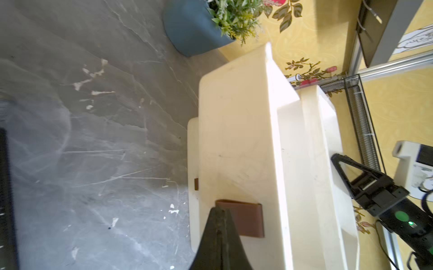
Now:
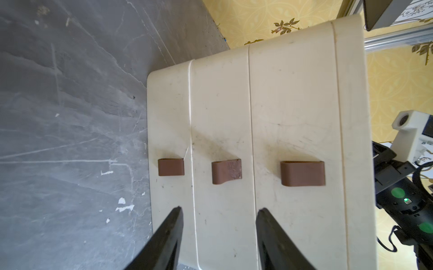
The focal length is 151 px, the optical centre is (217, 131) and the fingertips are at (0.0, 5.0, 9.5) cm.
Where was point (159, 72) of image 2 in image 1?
[195, 119]
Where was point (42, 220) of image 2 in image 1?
[137, 210]
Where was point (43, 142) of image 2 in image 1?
[139, 167]
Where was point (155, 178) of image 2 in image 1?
[192, 192]
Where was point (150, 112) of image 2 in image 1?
[189, 146]
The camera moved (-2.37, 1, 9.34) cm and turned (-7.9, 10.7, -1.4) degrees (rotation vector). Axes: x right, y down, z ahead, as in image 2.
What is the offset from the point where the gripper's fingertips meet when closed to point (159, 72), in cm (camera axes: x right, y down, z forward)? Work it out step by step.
Same point in image 1: (195, 119)
Lens distortion: small, but non-square pixels can throw off triangulation
Estimated depth ≈ 21.5 cm
Right of the camera ≈ -8.2 cm
Down from the camera ≈ -7.8 cm
Offset = (right, down, depth) - fingertips = (-8.2, -7.8, 21.5) - (0.0, 5.0, 9.5) = (-8.2, -12.8, 12.0) cm
Between the fingers? no
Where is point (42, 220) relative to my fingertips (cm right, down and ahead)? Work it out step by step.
Same point in image 1: (137, 210)
Lens distortion: small
Corrected for the turn = (137, 210) rotated by (7.9, -10.7, 1.4) degrees = (101, 191)
Disparity in x = 101 - 42 = 59 px
Pixels from centre = 101 - 217 = -116 px
Depth = (focal length · move right - pixels from centre · move ahead) / disparity = (151 · (-2.37) - (-116) · 9.34) / 59 = (-357.87 - (-1083.44)) / 59 = 725.57 / 59 = 12.3 cm
Right of the camera ≈ -14.3 cm
Down from the camera ≈ 6.9 cm
Offset = (right, down, depth) - fingertips = (-14.3, 6.9, 12.3) - (0.0, 5.0, 9.5) = (-14.3, 1.9, 2.8) cm
Between the fingers? no
